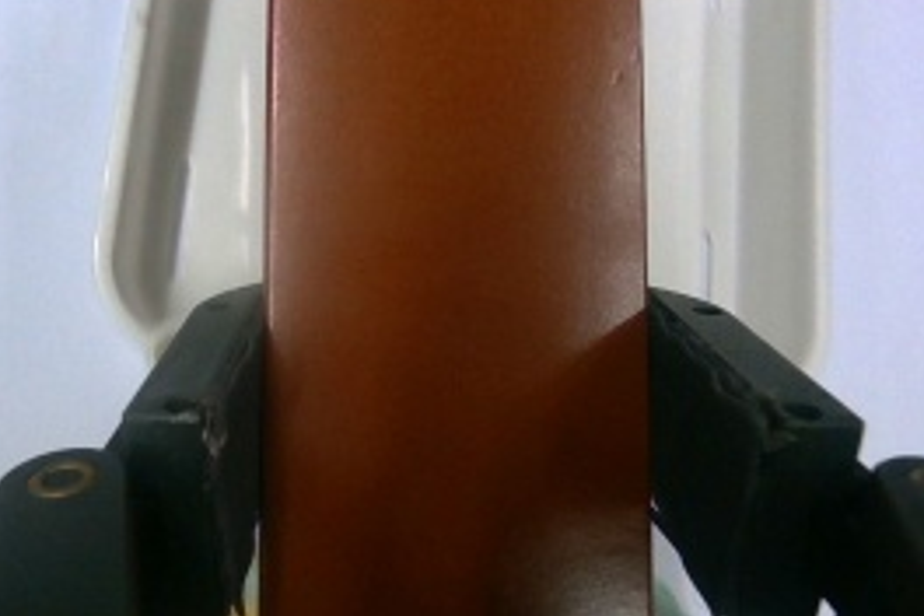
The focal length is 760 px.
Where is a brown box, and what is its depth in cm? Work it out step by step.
Location: (453, 295)
Opposite edges: (271, 311), (642, 311)
Span in pixels = 642 − 271 = 371 px
Actual span ≈ 4.0 cm
Distance = focal length × actual span ÷ span in pixels = 760 × 4.0 ÷ 371 = 8.2 cm
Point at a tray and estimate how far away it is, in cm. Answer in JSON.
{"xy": [162, 155], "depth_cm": 22.3}
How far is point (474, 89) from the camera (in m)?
0.08
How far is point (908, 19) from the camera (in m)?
0.29
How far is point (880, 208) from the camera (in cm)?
27.9
